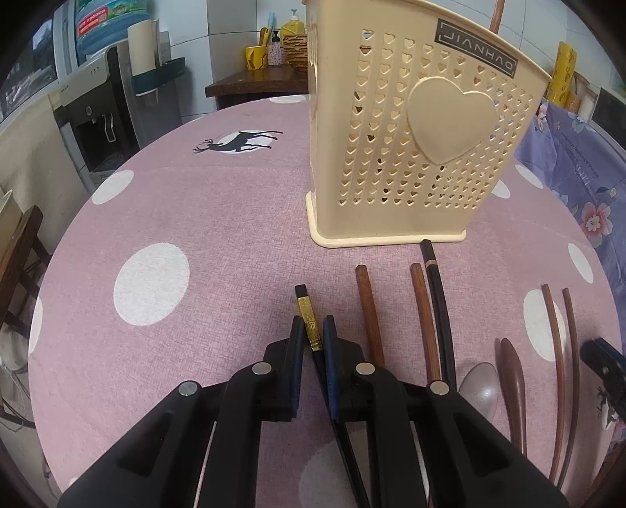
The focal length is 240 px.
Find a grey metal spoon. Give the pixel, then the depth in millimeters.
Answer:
(479,387), 95 millimeters

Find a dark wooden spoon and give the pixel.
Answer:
(513,371)

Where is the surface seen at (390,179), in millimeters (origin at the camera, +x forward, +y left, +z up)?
(128, -44, 48)

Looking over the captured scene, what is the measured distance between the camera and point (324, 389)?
109 millimetres

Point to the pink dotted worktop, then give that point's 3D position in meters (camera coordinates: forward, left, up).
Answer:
(196, 219), at (0.181, 0.098, 0.036)

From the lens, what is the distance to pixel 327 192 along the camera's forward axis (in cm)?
13.2

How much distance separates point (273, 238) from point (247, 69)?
95.7cm

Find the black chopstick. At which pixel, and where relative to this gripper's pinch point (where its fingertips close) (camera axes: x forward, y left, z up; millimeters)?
[311,332], offset (-3, 1, -4)

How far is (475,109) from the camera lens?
0.082 metres

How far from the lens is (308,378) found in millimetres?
115

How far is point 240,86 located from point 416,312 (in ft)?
2.403

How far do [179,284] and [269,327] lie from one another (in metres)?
0.071

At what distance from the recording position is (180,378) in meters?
0.109

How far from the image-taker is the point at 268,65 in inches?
28.21

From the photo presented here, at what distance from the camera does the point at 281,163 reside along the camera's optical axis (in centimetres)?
23.0

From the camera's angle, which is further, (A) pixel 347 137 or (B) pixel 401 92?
(A) pixel 347 137

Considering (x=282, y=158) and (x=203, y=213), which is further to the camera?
(x=282, y=158)

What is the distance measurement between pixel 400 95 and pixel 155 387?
19.7 centimetres

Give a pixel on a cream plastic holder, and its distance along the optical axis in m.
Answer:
(415, 141), 0.102 m

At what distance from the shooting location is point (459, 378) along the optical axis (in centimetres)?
11.2

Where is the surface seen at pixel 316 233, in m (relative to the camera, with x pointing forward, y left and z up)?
(0.167, -0.002, 0.020)

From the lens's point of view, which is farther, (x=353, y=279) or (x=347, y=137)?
(x=353, y=279)
